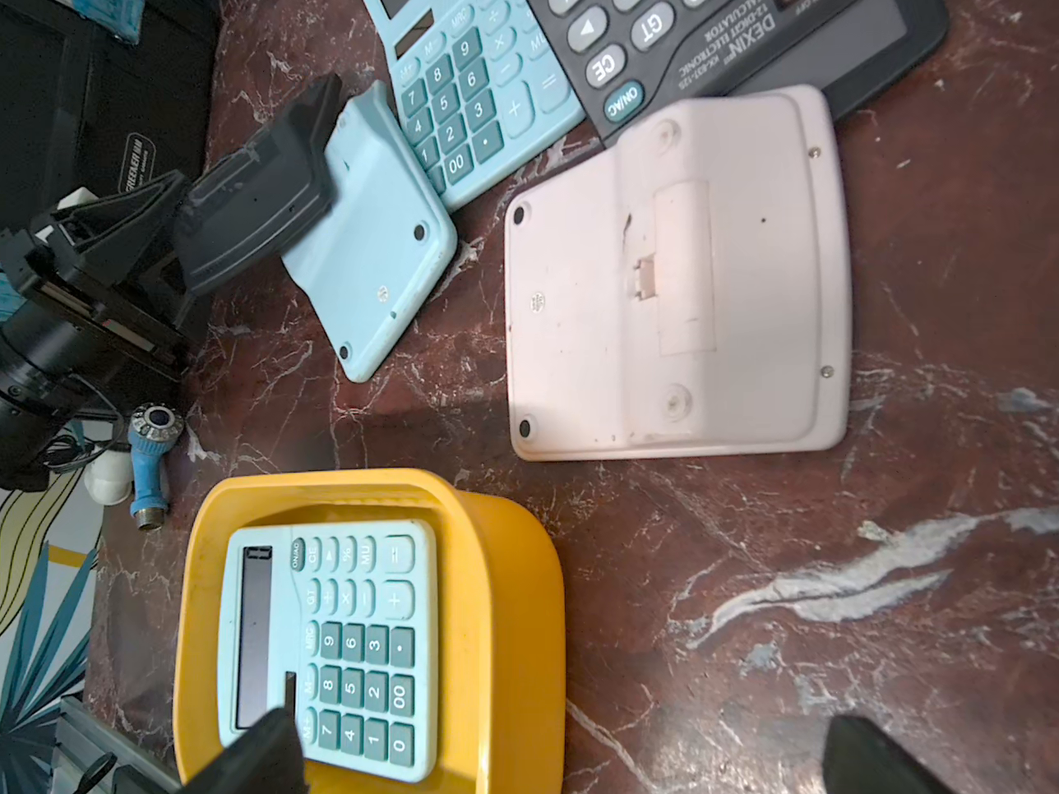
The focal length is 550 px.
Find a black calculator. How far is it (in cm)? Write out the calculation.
Pixel: (667, 20)
Endpoints: (550, 42), (941, 42)
Apparent span = 941 - 550 = 391 px
Real span ≈ 14.0 cm
Depth = focal length · real span / apparent span = 550 · 14.0 / 391 = 19.7 cm
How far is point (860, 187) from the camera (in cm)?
19.6
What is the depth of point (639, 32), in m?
0.214
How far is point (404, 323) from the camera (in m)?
0.324
